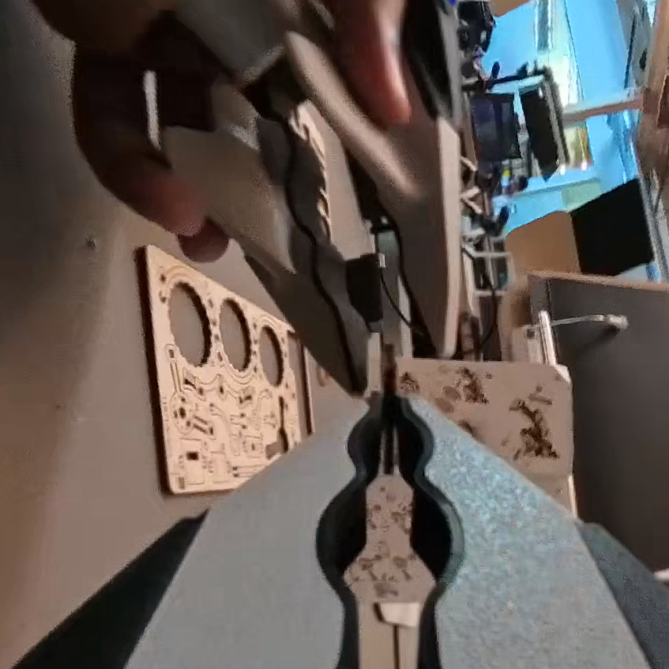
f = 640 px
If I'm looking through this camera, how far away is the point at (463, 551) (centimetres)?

I'd estimate 8.4 centimetres.

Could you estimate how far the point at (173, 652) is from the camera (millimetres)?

70 millimetres from the camera.

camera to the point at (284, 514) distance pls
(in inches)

Somewhere near 3.7 inches.

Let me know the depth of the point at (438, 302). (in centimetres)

About 16.8 centimetres.

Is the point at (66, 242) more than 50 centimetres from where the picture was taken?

No.

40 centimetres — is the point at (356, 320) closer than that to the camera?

Yes.

